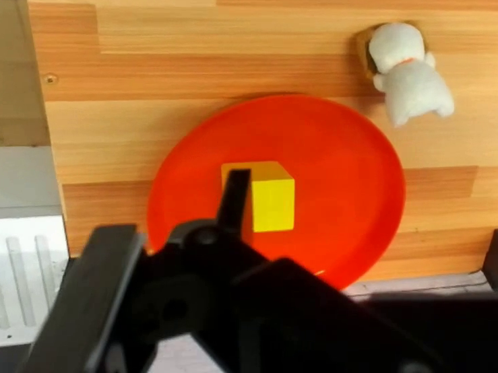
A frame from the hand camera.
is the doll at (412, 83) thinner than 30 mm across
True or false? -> false
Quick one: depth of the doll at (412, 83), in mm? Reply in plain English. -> The depth of the doll at (412, 83) is 321 mm.
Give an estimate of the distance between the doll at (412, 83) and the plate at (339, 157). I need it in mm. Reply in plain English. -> The distance separating the doll at (412, 83) and the plate at (339, 157) is roughly 81 mm.
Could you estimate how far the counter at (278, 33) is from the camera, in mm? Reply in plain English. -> From where the picture was taken, the counter at (278, 33) is about 326 mm away.
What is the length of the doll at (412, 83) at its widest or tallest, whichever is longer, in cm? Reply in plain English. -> The longest side of the doll at (412, 83) is approximately 6.6 cm.
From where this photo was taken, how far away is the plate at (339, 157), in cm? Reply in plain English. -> From where the picture was taken, the plate at (339, 157) is about 36.6 cm away.
